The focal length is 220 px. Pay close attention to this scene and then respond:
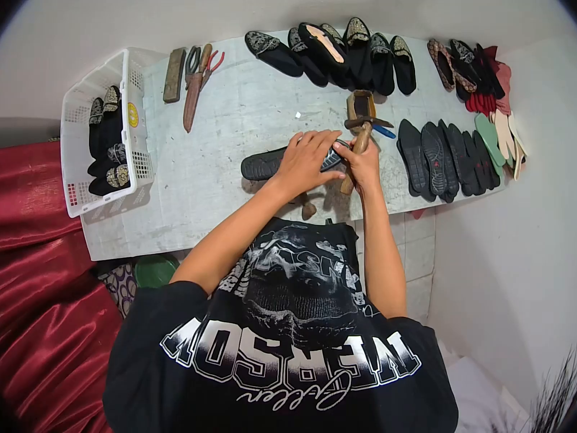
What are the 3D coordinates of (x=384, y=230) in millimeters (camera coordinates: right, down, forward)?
(185, 27, 400)

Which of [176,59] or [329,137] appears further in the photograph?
[176,59]

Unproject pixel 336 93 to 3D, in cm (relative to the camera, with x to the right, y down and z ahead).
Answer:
(14.9, -39.1, 61.6)

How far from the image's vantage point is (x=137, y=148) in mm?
532

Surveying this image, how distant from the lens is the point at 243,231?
0.39 meters

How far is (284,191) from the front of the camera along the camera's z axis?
408mm

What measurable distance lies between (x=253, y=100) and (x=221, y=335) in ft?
2.06

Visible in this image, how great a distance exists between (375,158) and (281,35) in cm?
54.6

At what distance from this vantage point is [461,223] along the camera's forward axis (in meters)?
1.50

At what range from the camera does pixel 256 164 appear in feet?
1.62

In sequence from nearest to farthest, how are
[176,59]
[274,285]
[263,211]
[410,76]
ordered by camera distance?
[274,285] → [263,211] → [176,59] → [410,76]

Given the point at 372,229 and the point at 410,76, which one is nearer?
the point at 372,229

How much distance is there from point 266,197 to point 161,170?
1.478ft

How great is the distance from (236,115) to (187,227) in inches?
14.99

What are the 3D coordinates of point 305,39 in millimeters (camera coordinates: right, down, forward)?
(49, -545, 524)

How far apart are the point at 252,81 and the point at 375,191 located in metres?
0.51

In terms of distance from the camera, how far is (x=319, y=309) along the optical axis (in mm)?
288

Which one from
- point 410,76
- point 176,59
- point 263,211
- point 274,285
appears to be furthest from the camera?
point 410,76

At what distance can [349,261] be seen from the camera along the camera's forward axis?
1.644 ft

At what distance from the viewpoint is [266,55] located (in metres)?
0.58

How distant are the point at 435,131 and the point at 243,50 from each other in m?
0.72

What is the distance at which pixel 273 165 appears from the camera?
0.49 meters

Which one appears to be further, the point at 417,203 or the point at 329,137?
the point at 417,203
